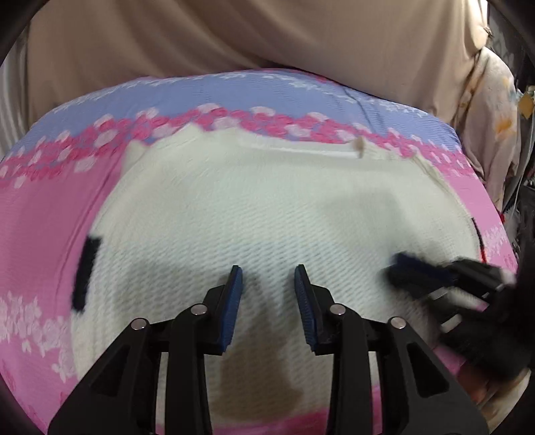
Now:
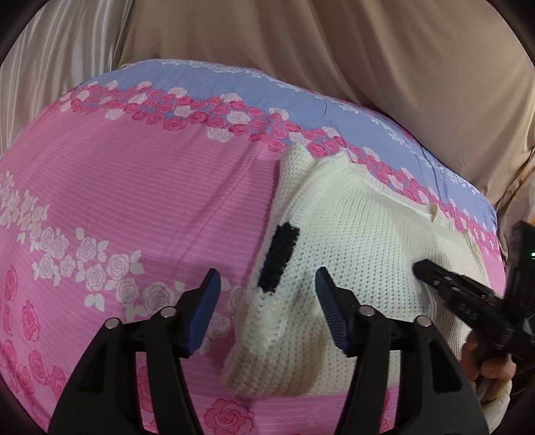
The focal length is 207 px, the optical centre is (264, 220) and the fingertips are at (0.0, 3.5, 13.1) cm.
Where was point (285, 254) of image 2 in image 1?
[85, 271]
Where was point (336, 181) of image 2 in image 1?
[170, 163]
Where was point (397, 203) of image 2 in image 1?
[297, 153]
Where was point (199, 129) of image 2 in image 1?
[71, 167]
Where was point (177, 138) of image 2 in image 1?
[56, 184]
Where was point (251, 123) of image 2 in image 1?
[116, 137]
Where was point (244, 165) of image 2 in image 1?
[99, 186]
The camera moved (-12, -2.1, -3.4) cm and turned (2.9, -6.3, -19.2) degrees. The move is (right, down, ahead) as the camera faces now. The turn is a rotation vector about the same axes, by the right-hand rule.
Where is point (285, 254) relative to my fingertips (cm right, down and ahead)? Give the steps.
In image 1: (85, 271)
Lens distortion: too large to triangulate
Estimated depth ≈ 13.4 cm
Right of the camera = (x - centre x) · depth / focal length = (285 - 264) · 13.4 / 207 = 1.4 cm
Down from the camera = (y - centre y) · depth / focal length = (254 - 220) · 13.4 / 207 = 2.2 cm
Offset = (right, down, depth) - fingertips = (1.4, 2.2, 13.4) - (0.0, 3.5, 13.1) = (1.4, -1.3, 0.3) cm
Between the fingers? maybe
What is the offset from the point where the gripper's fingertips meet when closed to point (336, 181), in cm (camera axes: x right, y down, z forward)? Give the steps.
In image 1: (170, 163)
Lens distortion: too large to triangulate
Estimated depth ≈ 20.7 cm
Right of the camera ≈ 7.7 cm
Down from the camera ≈ -4.1 cm
Offset = (right, down, depth) - fingertips = (7.7, -4.1, 20.7) - (0.0, 3.5, 13.1) = (7.7, -7.6, 7.6) cm
Between the fingers? no
